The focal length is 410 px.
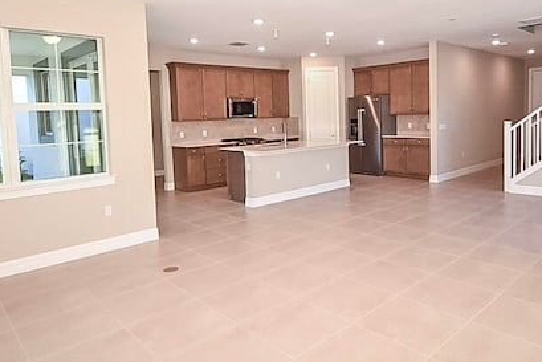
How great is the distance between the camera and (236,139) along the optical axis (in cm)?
847

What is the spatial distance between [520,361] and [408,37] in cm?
585

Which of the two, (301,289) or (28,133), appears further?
(28,133)

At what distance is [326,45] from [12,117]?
212 inches

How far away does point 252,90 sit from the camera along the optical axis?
8.60 m

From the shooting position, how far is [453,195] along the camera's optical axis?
6433mm

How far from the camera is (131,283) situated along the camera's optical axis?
3638mm

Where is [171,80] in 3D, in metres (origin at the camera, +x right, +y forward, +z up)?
(-1.88, 7.72, 1.93)

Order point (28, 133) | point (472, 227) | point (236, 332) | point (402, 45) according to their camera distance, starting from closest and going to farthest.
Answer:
1. point (236, 332)
2. point (28, 133)
3. point (472, 227)
4. point (402, 45)

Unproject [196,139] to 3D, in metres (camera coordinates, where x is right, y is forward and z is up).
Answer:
(-1.49, 8.31, 0.85)

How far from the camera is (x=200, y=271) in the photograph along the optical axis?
3.82 metres

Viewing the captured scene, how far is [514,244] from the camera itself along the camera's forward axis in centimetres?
409

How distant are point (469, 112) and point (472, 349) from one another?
22.8ft

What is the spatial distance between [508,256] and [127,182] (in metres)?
3.91

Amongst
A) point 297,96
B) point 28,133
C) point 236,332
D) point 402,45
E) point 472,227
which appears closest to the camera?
point 236,332

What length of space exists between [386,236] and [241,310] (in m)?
2.13

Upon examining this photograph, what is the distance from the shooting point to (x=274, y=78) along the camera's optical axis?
29.3 ft

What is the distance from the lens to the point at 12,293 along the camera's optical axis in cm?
355

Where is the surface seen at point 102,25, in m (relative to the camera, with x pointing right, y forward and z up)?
(-1.72, 4.16, 1.60)

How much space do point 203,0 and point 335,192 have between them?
389 centimetres

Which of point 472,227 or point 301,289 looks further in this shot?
point 472,227

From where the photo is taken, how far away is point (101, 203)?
14.5 feet

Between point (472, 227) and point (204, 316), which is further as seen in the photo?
point (472, 227)
